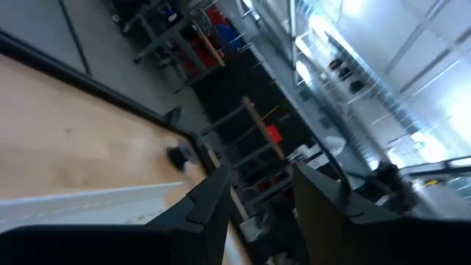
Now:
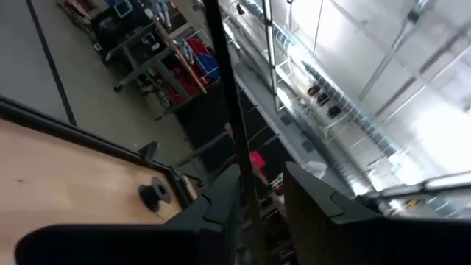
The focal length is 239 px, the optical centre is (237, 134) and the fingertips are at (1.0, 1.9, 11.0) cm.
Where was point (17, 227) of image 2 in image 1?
[64, 169]
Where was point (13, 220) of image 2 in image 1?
[61, 163]
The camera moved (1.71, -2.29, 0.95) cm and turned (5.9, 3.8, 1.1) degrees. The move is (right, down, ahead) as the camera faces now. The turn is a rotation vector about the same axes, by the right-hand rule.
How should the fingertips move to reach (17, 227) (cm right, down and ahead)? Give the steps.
Match in image 1: (64, 169)
Lens distortion: small
Corrected for the turn = (64, 169) rotated by (-5.9, -3.8, -1.1) degrees = (35, 201)
Shift in y = 201 - 227 = -26 px
Pixels from centre = 201 - 134 = 67 px
Depth = (focal length · move down - pixels from centre · move ahead) / shift = (239 · (-2.29) - 67 · 0.95) / (-26) = (-547.31 - 63.65) / (-26) = -610.96 / (-26) = 23.5 cm
Right of the camera ≈ -21.8 cm
Down from the camera ≈ 9.2 cm
From the fingertips = (right, down, depth) - fingertips = (-21.8, 9.2, 23.5) - (1.0, 1.9, 11.0) = (-22.8, 7.3, 12.5) cm
Between the fingers? no
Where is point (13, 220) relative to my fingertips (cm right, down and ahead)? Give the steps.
Match in image 1: (61, 163)
Lens distortion: small
Corrected for the turn = (61, 163) rotated by (-5.9, -3.8, -1.1) degrees = (32, 195)
Shift in y = 195 - 220 = -25 px
Pixels from centre = 195 - 134 = 61 px
Depth = (focal length · move down - pixels from centre · move ahead) / shift = (239 · (-2.29) - 61 · 0.95) / (-25) = (-547.31 - 57.95) / (-25) = -605.26 / (-25) = 24.2 cm
Right of the camera ≈ -22.9 cm
Down from the camera ≈ 8.8 cm
From the fingertips = (right, down, depth) - fingertips = (-22.9, 8.8, 24.2) - (1.0, 1.9, 11.0) = (-23.9, 6.9, 13.2) cm
Between the fingers? no
